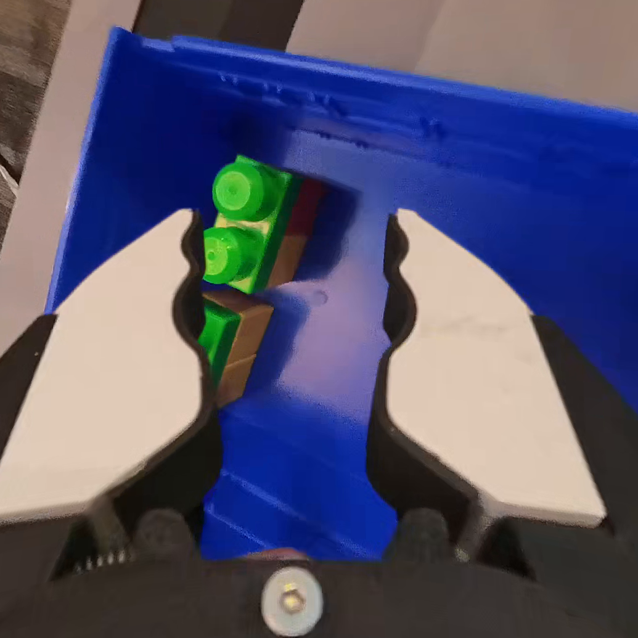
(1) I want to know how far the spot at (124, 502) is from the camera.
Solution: About 6.6 cm
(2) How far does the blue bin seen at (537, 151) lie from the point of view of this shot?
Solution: About 19.0 cm
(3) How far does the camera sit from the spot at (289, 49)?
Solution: About 28.0 cm
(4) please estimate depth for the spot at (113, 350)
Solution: About 8.3 cm
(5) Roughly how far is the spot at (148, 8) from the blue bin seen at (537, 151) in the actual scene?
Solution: About 27.7 cm
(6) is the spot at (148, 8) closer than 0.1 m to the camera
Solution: No
